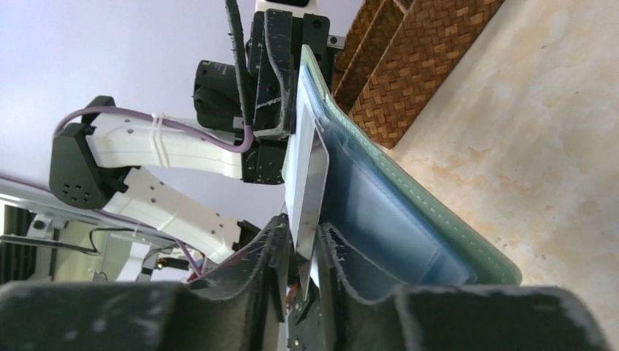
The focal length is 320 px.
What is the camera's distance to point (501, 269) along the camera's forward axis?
8.2cm

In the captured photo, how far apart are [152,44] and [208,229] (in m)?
0.432

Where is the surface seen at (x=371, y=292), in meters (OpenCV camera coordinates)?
(0.013, 0.024, 0.067)

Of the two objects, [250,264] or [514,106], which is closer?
[250,264]

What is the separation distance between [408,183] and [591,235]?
0.147m

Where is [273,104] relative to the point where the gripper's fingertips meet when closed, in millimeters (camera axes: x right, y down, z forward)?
(-24, -78, 97)

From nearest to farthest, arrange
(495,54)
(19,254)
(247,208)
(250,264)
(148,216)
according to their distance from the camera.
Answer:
(250,264), (495,54), (148,216), (247,208), (19,254)

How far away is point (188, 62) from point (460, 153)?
605 mm

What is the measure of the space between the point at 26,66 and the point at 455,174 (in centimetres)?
84.2

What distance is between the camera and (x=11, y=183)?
0.762m

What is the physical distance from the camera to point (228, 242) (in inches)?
20.01

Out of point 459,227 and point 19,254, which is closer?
point 459,227

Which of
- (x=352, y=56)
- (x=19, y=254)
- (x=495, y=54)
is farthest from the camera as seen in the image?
(x=19, y=254)

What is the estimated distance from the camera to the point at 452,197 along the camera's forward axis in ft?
0.939

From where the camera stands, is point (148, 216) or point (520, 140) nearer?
point (520, 140)

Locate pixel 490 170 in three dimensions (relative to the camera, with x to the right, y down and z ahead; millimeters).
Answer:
(146, -6, 253)

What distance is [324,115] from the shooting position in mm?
123

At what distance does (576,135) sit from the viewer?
198 millimetres

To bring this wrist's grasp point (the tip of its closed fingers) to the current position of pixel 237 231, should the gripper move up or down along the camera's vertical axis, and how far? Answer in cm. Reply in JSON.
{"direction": "down", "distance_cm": 7.0}

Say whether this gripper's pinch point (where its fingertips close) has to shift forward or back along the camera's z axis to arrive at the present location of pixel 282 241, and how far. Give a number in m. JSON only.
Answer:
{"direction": "back", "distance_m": 0.041}

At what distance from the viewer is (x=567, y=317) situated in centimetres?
3.2

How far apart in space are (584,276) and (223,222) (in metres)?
0.453

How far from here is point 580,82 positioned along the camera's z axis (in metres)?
0.205

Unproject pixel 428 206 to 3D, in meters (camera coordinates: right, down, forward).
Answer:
(0.036, 0.009, 0.096)

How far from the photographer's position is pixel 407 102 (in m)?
0.365

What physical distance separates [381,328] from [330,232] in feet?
0.264

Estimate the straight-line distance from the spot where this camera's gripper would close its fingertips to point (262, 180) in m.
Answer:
0.246
